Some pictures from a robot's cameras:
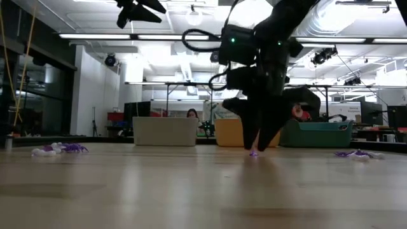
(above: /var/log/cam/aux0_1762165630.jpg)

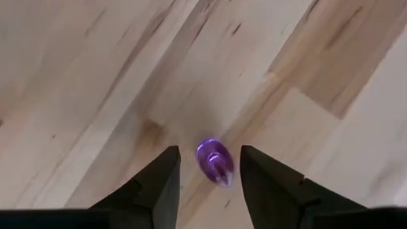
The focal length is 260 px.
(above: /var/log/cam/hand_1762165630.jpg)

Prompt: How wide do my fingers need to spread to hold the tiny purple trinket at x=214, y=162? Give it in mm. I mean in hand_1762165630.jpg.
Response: ~15 mm

